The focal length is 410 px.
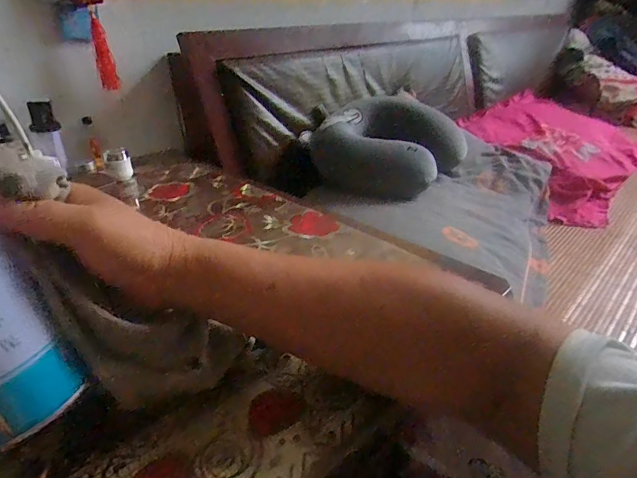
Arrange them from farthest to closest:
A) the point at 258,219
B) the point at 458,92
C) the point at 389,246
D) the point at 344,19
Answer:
the point at 458,92 > the point at 344,19 > the point at 258,219 > the point at 389,246

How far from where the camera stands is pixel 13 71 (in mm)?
601

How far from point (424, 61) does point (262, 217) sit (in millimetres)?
846

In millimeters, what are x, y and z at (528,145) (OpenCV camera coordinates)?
(536, -238, 1036)

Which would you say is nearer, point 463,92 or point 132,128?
point 132,128

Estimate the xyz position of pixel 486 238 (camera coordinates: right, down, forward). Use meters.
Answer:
(0.285, -0.002, 0.691)

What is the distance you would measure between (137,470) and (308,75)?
30.96 inches

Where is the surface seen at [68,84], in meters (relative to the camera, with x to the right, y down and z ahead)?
(-0.417, -0.257, 0.679)

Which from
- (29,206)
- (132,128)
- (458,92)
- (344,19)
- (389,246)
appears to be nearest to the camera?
(29,206)

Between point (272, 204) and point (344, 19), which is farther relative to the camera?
point (344, 19)

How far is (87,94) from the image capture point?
0.695m

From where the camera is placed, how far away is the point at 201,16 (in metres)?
0.801

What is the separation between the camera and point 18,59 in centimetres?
60.6

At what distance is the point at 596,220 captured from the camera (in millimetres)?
851

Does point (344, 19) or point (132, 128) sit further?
point (344, 19)

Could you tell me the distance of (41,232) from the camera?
0.682 ft

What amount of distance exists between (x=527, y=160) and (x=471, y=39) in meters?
0.578

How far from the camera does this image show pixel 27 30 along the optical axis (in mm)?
618

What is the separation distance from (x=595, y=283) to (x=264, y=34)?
0.731 m

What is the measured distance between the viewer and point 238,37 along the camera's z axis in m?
0.738

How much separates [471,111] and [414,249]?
40.19 inches

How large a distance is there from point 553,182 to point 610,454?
2.865 feet

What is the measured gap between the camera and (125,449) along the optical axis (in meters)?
0.245
